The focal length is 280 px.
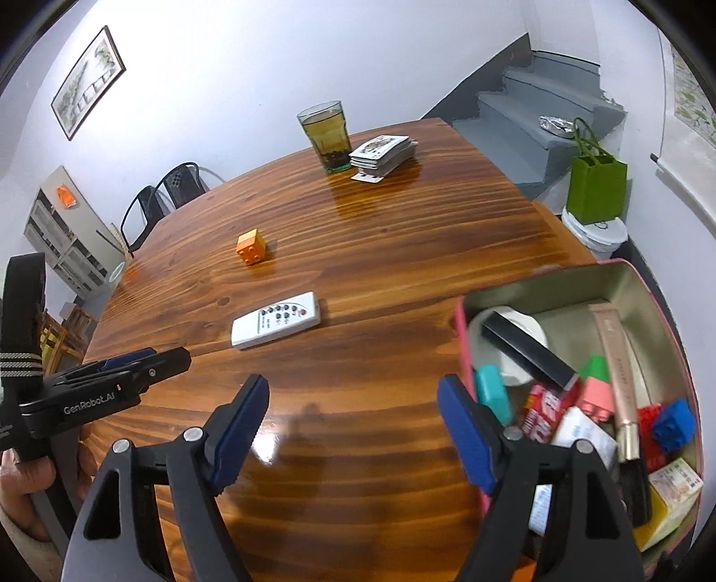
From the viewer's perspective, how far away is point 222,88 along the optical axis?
4.259 feet

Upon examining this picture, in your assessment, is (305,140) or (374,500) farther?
(305,140)

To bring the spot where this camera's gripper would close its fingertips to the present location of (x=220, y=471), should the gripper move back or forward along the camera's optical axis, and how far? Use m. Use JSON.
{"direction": "back", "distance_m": 0.064}

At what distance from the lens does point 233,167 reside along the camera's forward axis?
5.940 ft

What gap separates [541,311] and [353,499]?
223mm

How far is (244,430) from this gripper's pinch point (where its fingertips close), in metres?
0.06

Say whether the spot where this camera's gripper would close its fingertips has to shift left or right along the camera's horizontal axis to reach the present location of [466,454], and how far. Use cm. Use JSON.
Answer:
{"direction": "right", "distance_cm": 4.0}

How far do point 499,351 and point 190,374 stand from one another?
1.088ft

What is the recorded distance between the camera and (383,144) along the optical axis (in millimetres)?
411

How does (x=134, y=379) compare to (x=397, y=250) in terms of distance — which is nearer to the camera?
(x=134, y=379)

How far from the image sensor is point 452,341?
0.22m

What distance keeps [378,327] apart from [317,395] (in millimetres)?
83

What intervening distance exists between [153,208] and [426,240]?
255.9cm

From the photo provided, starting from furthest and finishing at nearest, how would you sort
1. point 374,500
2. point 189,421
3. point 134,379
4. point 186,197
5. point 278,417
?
point 186,197 → point 189,421 → point 278,417 → point 374,500 → point 134,379

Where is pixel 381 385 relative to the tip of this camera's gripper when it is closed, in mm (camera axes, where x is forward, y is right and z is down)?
(91, 23, 29)

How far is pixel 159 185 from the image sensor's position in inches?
67.38

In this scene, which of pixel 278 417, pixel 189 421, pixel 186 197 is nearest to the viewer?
pixel 278 417

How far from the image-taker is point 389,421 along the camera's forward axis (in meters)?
0.20

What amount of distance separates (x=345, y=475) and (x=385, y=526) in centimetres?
5.2

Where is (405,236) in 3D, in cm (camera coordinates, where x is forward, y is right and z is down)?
(32.0, 6.3, -8.4)

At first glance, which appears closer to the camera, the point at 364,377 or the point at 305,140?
the point at 364,377

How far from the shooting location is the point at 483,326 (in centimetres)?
18.4

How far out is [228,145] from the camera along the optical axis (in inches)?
65.52

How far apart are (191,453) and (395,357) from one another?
18.7 centimetres

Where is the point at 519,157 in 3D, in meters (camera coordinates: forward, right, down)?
(1.012, 0.809, -0.721)

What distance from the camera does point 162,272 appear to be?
496 millimetres

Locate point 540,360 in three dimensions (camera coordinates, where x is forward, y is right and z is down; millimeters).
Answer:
(145, 122, 35)
